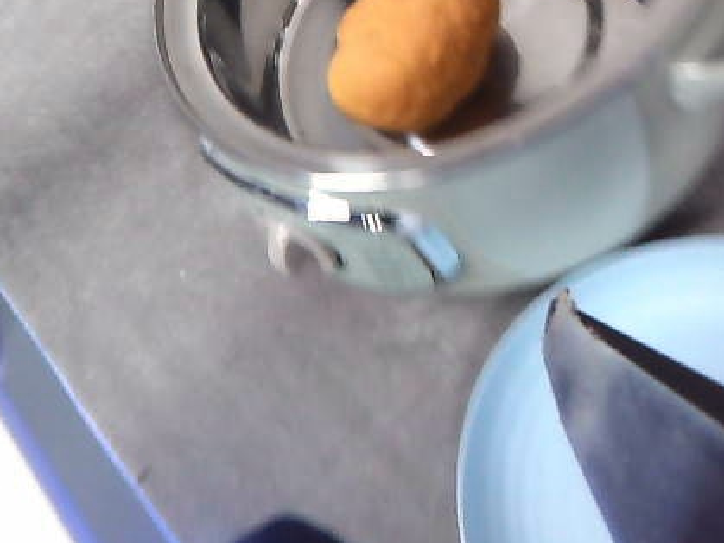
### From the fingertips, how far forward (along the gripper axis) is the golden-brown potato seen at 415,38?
208 mm forward.

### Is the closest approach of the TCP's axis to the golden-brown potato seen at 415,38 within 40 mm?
no

